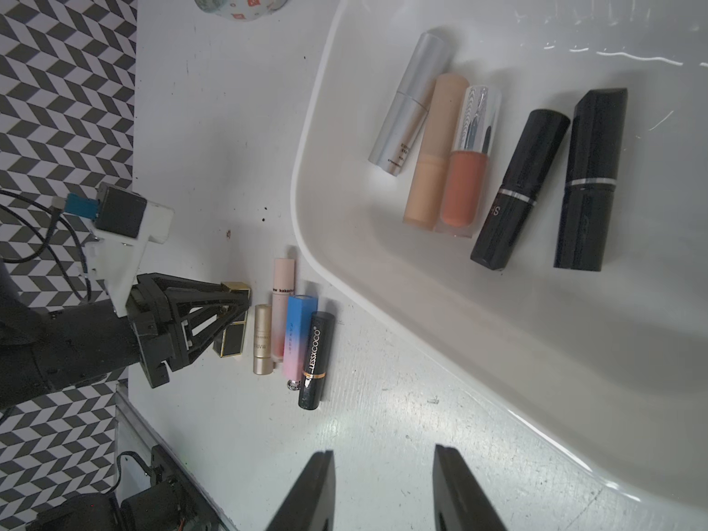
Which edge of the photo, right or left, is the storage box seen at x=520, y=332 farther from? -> left
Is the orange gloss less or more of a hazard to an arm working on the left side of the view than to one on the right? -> less
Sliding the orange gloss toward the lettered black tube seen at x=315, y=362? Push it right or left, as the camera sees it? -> left
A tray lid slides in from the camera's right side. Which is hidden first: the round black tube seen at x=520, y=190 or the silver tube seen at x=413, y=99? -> the round black tube
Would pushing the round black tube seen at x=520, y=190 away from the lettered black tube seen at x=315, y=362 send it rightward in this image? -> yes
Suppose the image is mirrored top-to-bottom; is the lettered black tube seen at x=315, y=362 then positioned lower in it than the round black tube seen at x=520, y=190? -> no
